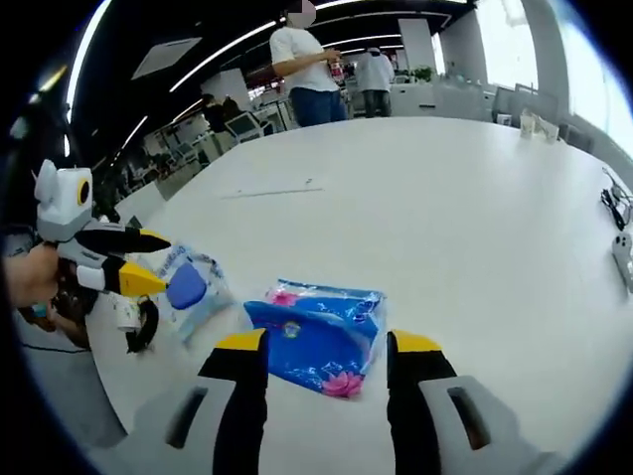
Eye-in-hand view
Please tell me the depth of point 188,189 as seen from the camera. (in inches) About 29.4 inches.
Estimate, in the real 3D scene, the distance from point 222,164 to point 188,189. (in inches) About 7.5 inches.
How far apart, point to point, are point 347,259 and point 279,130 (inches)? About 135.6 inches.
